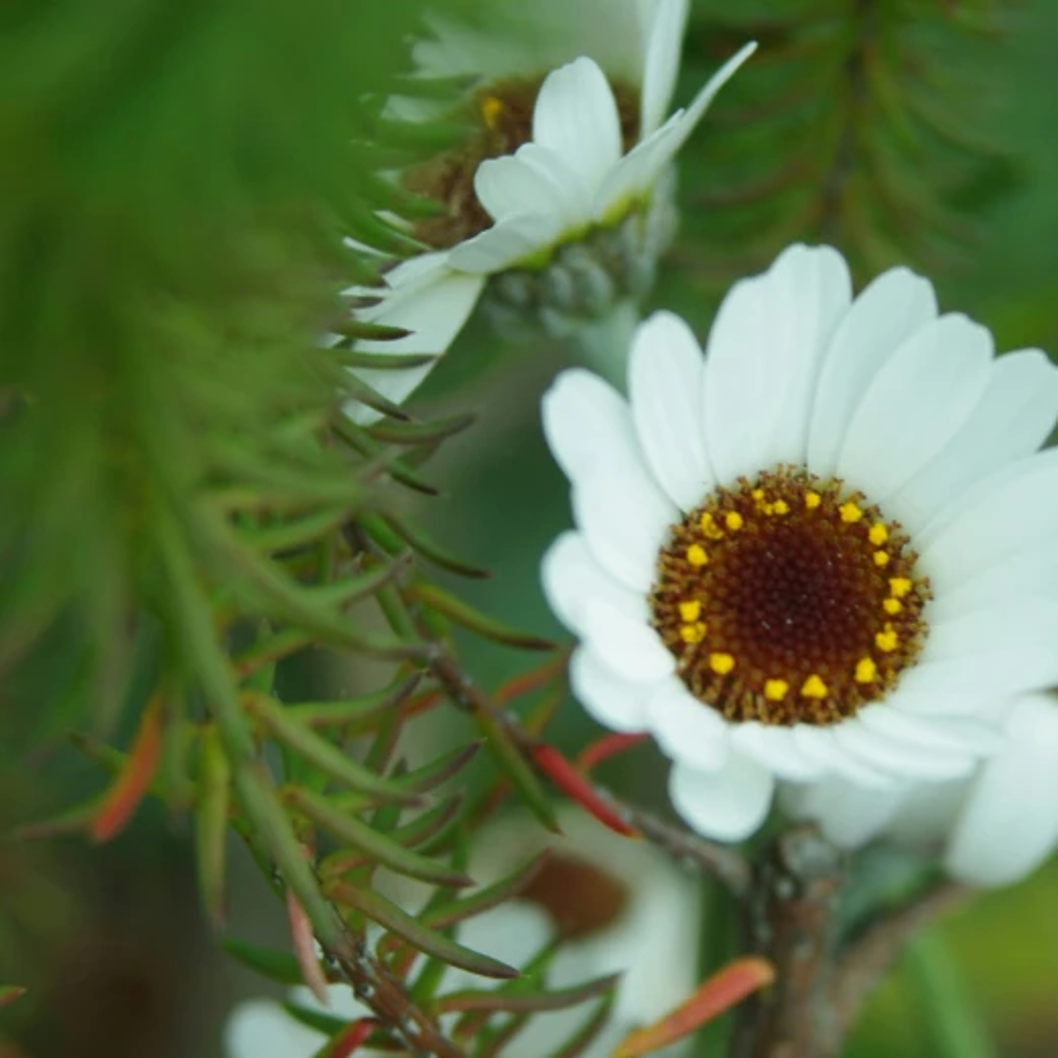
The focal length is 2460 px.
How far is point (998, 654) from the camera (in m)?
0.13
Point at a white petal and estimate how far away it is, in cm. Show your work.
Position in the image: (770, 360)
Edge pixels: (725, 482), (811, 246)
Size in pixels = sqrt((811 - 725)^2 + (482 - 246)^2) = 251 px
Physical size: about 1.4 cm
Distance = focal length * physical size / size in pixels = 2460 * 1.4 / 251 = 13.7 cm
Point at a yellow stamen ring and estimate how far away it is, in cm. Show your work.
Position in the image: (788, 600)
Edge pixels: (654, 581), (922, 620)
Size in pixels = sqrt((922 - 654)^2 + (620 - 581)^2) = 271 px
Physical size: about 1.6 cm
Distance = focal length * physical size / size in pixels = 2460 * 1.6 / 271 = 14.5 cm
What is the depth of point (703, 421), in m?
0.14
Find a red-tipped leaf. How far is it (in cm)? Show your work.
Position in the image: (701, 1006)
Edge pixels: (614, 1056), (770, 963)
Size in pixels = sqrt((770 - 614)^2 + (1056 - 963)^2) = 182 px
Physical size: about 1.1 cm
Distance = focal length * physical size / size in pixels = 2460 * 1.1 / 182 = 14.9 cm
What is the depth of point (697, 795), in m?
0.13
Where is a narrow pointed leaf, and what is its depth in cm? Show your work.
Position in the image: (419, 933)
Edge pixels: (327, 886), (510, 979)
Size in pixels = sqrt((510 - 327)^2 + (979 - 886)^2) = 205 px
Physical size: about 1.1 cm
Distance = focal length * physical size / size in pixels = 2460 * 1.1 / 205 = 13.2 cm
